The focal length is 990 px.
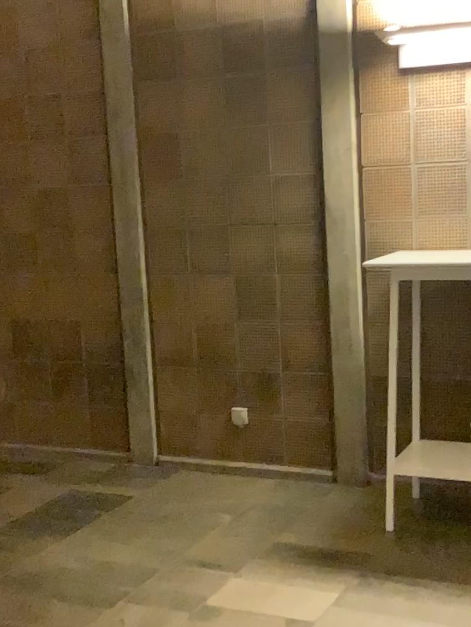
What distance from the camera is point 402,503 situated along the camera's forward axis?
182 inches

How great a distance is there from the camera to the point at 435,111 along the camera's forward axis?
4547 mm

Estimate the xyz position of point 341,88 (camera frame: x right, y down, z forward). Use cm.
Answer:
(50, -107, 469)

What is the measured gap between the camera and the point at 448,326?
4.57m

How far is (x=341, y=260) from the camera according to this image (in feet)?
15.8

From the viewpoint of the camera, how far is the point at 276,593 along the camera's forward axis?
3735mm

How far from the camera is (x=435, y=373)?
462 centimetres

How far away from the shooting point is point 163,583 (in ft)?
12.7

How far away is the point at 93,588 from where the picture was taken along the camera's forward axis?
3851 millimetres

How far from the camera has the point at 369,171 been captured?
470 cm
